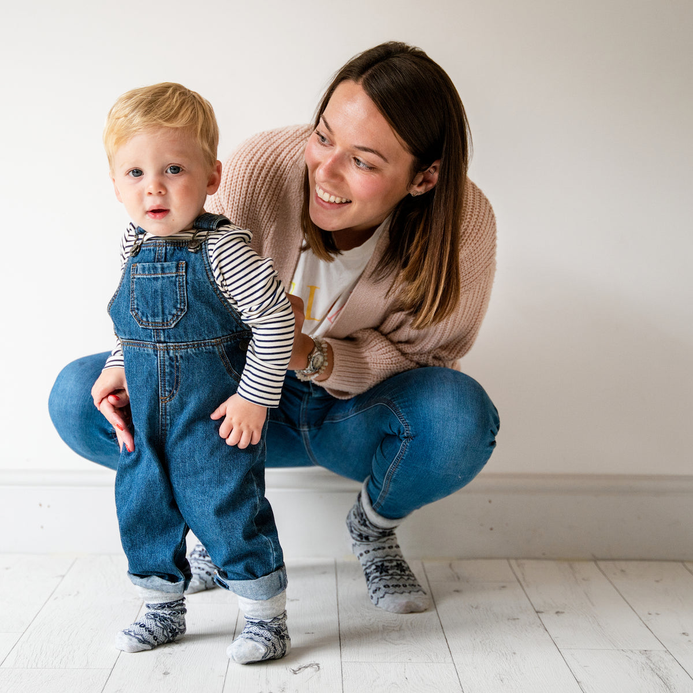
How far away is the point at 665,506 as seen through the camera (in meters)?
1.67

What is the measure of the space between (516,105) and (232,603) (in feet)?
3.84

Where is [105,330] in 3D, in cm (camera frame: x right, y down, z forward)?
(-54, -4, 162)

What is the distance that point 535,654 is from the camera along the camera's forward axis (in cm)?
121

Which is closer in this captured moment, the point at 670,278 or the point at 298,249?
the point at 298,249

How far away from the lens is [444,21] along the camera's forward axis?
60.2 inches

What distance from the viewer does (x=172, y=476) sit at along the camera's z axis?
43.1 inches

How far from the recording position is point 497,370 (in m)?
1.69

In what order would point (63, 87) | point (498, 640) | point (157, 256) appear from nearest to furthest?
1. point (157, 256)
2. point (498, 640)
3. point (63, 87)

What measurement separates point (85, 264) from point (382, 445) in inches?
30.5

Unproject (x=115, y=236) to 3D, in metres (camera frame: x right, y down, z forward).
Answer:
(-0.50, -0.24, 1.59)

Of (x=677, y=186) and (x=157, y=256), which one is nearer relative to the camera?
(x=157, y=256)

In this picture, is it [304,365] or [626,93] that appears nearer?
[304,365]

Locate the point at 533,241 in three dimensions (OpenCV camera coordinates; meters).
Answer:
(0.42, -0.23, 1.62)

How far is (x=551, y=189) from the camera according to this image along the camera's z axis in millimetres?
1595

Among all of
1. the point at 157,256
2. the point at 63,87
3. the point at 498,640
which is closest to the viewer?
the point at 157,256

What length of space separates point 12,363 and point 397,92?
1.07m

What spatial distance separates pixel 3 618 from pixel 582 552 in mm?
1216

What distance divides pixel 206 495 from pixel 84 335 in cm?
71

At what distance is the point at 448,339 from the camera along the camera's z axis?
1426 millimetres

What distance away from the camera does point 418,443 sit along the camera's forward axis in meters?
1.29

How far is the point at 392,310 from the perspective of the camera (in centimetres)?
140

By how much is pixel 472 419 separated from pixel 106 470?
853 mm
